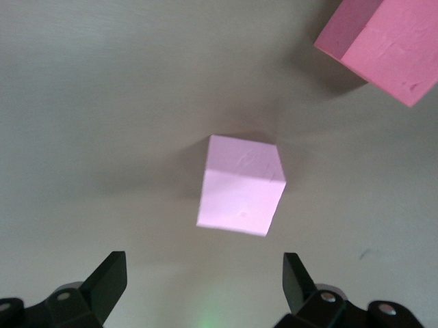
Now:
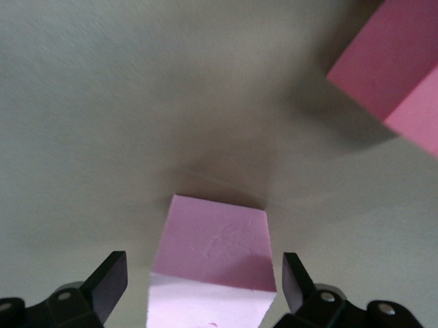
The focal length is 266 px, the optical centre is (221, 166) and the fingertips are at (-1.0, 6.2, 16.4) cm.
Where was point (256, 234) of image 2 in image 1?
[270, 156]
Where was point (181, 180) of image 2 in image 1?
[216, 124]
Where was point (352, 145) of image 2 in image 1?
[333, 92]
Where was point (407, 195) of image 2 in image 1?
[376, 129]
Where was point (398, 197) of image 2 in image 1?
[370, 131]
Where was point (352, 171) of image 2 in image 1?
[335, 112]
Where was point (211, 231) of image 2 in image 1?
[240, 154]
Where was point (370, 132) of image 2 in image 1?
[346, 82]
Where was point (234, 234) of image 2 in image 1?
[255, 155]
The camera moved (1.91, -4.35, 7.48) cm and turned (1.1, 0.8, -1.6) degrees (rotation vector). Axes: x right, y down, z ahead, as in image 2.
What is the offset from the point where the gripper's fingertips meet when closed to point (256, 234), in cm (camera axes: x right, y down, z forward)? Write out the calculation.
Same point in image 1: (270, 156)
Lens distortion: small
With the camera's turn undone = (270, 156) rotated by (-1.1, -0.8, 1.6) degrees = (266, 162)
Shift in y = 162 − 234 = -72 px
Pixels from centre = 162 − 166 = -4 px
Depth = (focal length × move down − pixels from centre × move ahead) / shift = (266 × (-4.35) − (-4) × 7.48) / (-72) = (-1157.1 − (-29.92)) / (-72) = -1127.18 / (-72) = 15.7 cm
Right of the camera = (x − centre x) × depth / focal length = (256 − 221) × 15.7 / 266 = 2.1 cm
Down from the camera = (y − centre y) × depth / focal length = (234 − 166) × 15.7 / 266 = 4.0 cm
From the fingertips = (right, down, depth) − fingertips = (2.1, 4.0, 15.7) − (-1.0, 6.2, 16.4) = (3.1, -2.2, -0.7) cm
Would the fingertips close on that exact spot? no
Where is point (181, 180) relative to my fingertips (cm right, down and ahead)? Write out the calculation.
Same point in image 1: (216, 124)
Lens distortion: small
With the camera's turn undone = (216, 124) rotated by (-1.1, -0.8, 1.6) degrees = (213, 129)
Shift in y = 129 − 180 = -51 px
Pixels from centre = 129 − 166 = -37 px
Depth = (focal length × move down − pixels from centre × move ahead) / shift = (266 × (-4.35) − (-37) × 7.48) / (-51) = (-1157.1 − (-276.76)) / (-51) = -880.34 / (-51) = 17.3 cm
Right of the camera = (x − centre x) × depth / focal length = (181 − 221) × 17.3 / 266 = -2.6 cm
Down from the camera = (y − centre y) × depth / focal length = (180 − 166) × 17.3 / 266 = 0.9 cm
From the fingertips = (right, down, depth) − fingertips = (-2.6, 0.9, 17.3) − (-1.0, 6.2, 16.4) = (-1.6, -5.3, 0.9) cm
Would the fingertips close on that exact spot? no
